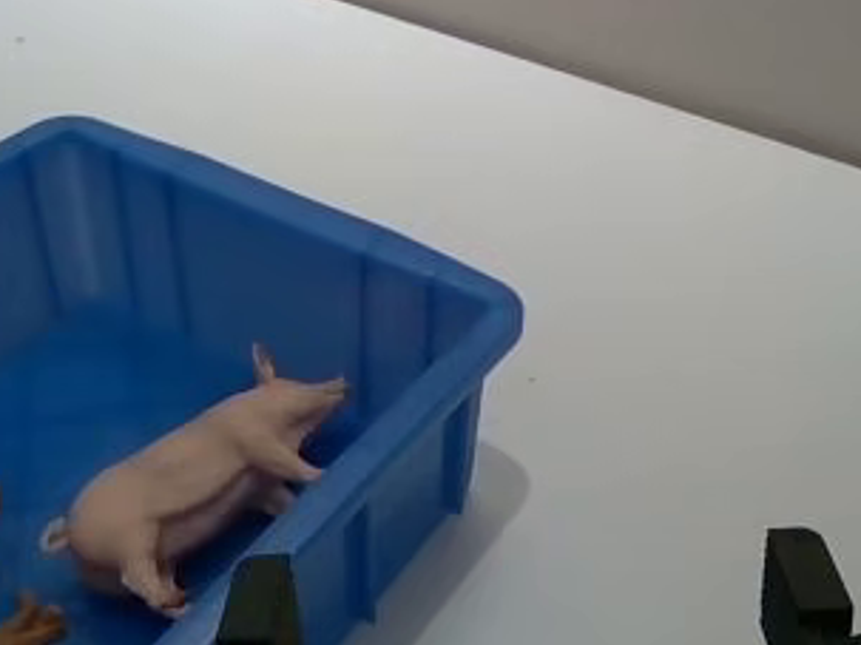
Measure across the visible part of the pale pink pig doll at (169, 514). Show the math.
True size ≈ 8.1 cm
Edge pixels: (95, 586), (303, 384)
Size in pixels = √((303 − 95)² + (586 − 384)²) = 290 px
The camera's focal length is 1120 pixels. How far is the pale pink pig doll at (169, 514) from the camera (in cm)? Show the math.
Distance = focal length × true size / size in pixels = 1120 × 8.1 / 290 = 31.3 cm
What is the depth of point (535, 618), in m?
0.312
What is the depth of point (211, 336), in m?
0.376
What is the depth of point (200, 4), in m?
0.605
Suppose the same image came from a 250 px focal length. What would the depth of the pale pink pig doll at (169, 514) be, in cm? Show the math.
Distance = focal length × true size / size in pixels = 250 × 8.1 / 290 = 7.0 cm
